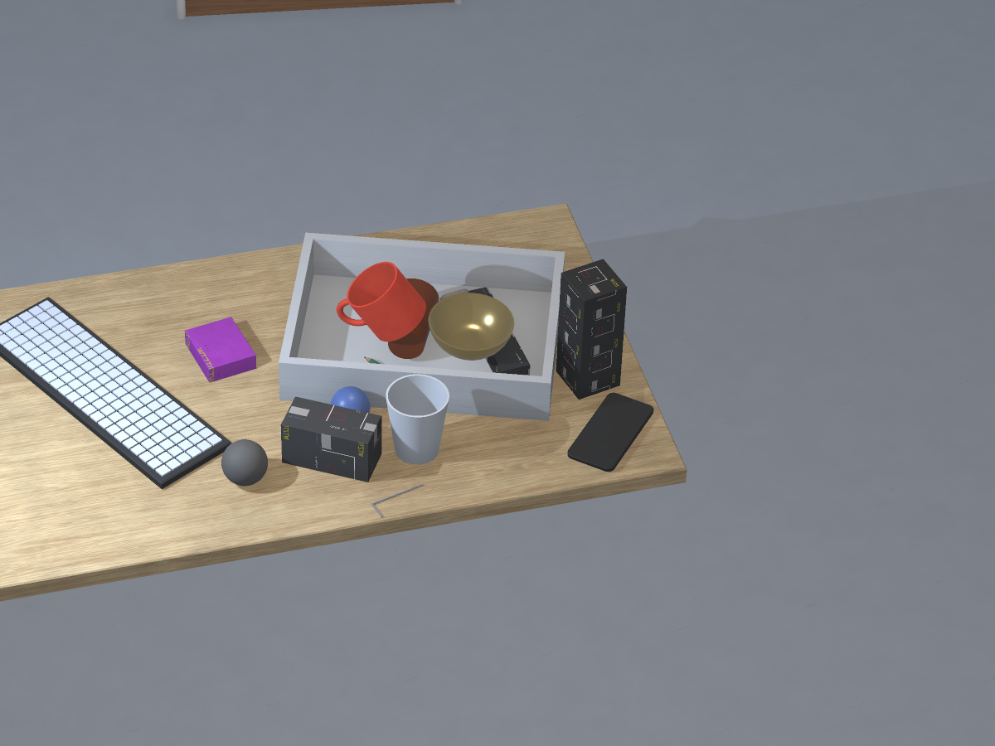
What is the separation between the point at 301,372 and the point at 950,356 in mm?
1530

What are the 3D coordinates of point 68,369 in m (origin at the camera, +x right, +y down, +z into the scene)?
(-0.637, -0.006, 4.570)

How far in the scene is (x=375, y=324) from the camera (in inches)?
178.80

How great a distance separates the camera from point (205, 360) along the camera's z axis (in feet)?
15.009

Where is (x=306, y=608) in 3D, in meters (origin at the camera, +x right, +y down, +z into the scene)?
(-0.315, 0.388, 5.067)

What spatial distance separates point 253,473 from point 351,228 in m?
1.474

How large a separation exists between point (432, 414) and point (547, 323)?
37.6 cm

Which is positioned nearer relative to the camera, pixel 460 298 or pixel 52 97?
pixel 460 298

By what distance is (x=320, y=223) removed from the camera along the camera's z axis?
5.803 metres

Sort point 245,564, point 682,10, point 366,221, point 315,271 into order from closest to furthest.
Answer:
point 315,271 < point 245,564 < point 366,221 < point 682,10

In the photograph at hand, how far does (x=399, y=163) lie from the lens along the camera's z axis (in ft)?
19.496

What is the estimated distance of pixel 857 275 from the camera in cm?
573.0

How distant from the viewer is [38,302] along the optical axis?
4.683m

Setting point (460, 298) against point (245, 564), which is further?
point (245, 564)

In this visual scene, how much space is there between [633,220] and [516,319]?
1176 mm

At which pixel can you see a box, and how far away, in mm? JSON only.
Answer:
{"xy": [220, 349], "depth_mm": 4593}

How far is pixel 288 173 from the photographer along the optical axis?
5.911 m

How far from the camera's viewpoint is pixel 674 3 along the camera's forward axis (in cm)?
635.8
